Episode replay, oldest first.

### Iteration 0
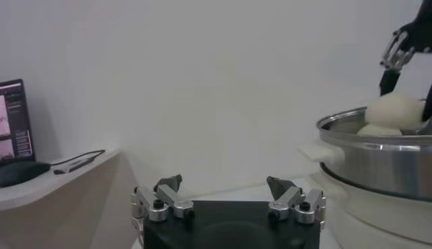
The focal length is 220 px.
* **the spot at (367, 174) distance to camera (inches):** 11.3

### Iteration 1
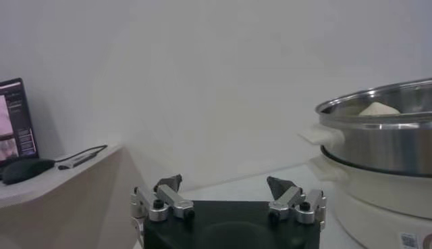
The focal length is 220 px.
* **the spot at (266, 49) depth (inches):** 25.8
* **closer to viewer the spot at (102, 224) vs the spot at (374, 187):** spot at (374, 187)

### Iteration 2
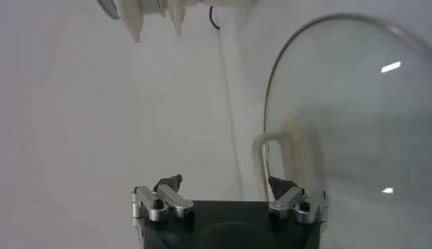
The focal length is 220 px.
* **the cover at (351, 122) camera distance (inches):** 7.7

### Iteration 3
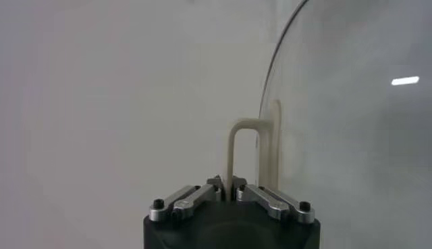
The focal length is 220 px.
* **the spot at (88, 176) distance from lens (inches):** 24.1
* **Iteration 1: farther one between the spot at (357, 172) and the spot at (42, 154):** spot at (42, 154)
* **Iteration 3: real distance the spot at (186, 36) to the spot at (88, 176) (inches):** 18.4
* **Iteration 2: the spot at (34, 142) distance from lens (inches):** 22.1
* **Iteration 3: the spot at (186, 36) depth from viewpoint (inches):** 22.8
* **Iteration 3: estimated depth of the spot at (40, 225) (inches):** 24.6
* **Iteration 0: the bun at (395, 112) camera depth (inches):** 12.7
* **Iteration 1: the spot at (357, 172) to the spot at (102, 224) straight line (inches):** 31.9
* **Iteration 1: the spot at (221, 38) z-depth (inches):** 25.8
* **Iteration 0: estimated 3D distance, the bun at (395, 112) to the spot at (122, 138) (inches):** 27.0
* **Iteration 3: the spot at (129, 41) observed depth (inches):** 22.9
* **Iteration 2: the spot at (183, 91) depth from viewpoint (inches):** 24.0
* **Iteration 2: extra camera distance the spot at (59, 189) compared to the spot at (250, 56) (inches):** 5.9
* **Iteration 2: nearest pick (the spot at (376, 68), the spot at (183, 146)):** spot at (376, 68)
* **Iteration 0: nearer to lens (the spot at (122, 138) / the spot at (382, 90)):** spot at (382, 90)
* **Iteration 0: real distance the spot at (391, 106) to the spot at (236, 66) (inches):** 16.5
